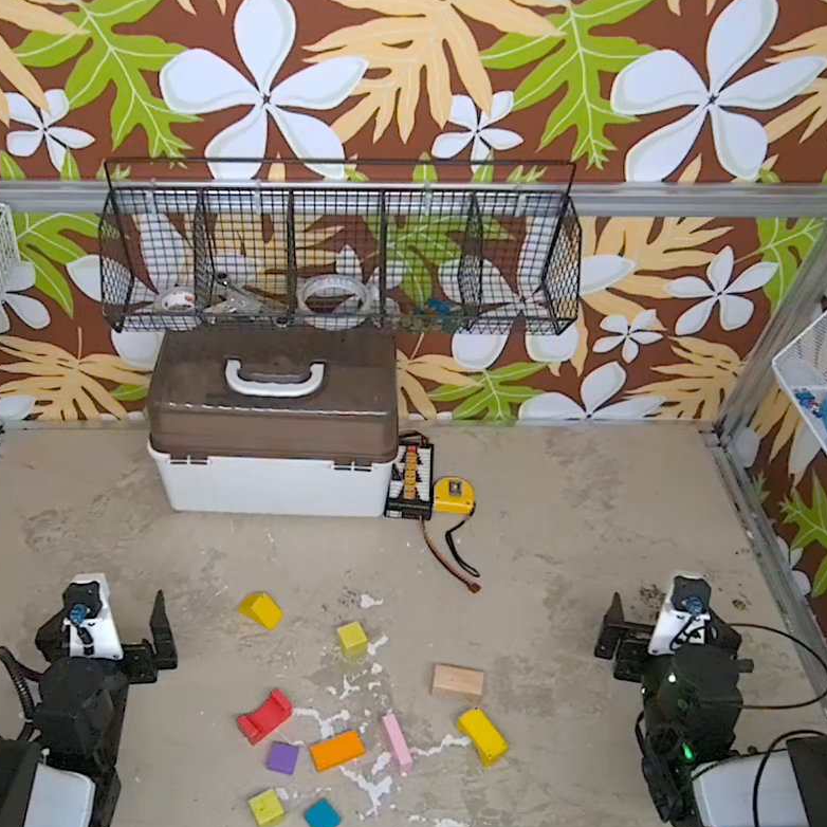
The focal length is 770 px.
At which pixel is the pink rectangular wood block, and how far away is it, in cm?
(400, 755), 87.6 cm
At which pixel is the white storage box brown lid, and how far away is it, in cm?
(263, 421), 96.0 cm
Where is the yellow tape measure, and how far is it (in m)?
(457, 496), 1.111 m
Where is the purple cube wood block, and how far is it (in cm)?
(283, 757), 89.8 cm
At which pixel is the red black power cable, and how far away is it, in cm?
(465, 568), 105.6 cm
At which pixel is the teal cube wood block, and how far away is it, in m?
(322, 818), 0.855 m
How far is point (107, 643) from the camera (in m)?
0.789
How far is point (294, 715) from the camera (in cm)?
92.9
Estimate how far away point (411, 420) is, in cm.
126.8
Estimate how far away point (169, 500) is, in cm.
109.3
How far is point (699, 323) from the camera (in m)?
1.122
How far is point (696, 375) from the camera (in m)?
1.195
